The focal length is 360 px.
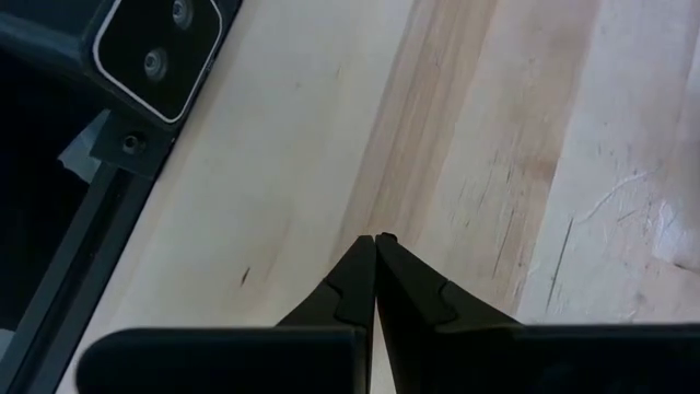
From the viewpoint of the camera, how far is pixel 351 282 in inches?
2.91

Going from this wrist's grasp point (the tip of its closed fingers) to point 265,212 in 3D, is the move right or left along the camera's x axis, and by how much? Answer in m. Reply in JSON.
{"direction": "left", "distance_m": 0.042}

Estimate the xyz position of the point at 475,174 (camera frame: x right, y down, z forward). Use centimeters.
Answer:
(5.0, -0.8, 14.1)

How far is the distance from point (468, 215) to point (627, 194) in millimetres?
68

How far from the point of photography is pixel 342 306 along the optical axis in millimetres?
64

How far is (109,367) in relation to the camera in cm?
3.4

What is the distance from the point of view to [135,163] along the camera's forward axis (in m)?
0.128

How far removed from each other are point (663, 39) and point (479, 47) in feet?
0.277

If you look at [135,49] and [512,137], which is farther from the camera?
[512,137]

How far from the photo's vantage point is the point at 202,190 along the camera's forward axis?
0.433 feet

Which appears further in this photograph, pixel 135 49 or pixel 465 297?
pixel 135 49

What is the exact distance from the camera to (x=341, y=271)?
8.0 cm

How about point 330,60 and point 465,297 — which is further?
point 330,60

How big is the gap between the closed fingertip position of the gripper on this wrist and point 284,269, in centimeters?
4.1

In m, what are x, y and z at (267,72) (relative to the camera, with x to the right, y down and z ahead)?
(-0.032, -0.048, 0.140)

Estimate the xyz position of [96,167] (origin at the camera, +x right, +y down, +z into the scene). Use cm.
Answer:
(-9.1, -1.0, 12.8)

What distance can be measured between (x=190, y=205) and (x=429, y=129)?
9.6 cm

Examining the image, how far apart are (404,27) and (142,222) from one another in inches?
5.02

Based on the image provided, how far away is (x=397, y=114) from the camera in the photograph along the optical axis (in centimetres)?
14.2

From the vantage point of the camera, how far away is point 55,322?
0.121 meters

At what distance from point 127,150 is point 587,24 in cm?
19.5

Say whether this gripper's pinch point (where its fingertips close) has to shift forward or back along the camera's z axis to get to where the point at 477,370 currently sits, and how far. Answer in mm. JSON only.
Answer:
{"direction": "back", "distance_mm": 66}

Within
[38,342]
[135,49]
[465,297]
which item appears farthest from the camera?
[38,342]

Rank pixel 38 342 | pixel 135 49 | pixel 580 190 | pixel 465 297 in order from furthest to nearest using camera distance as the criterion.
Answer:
1. pixel 580 190
2. pixel 38 342
3. pixel 135 49
4. pixel 465 297

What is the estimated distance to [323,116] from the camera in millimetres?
139

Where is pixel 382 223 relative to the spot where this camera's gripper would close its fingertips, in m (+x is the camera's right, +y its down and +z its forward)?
(0.002, -0.008, 0.026)

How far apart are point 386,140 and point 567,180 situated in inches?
2.96
